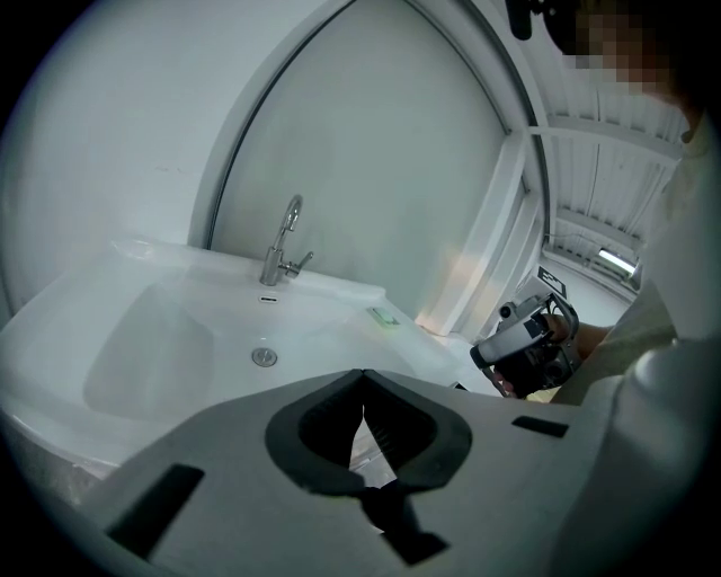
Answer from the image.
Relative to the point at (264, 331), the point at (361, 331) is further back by 103mm.
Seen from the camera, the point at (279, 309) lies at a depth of 462mm.
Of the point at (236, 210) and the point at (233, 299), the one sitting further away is the point at (236, 210).
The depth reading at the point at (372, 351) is 495mm.
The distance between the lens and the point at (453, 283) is 1302mm.
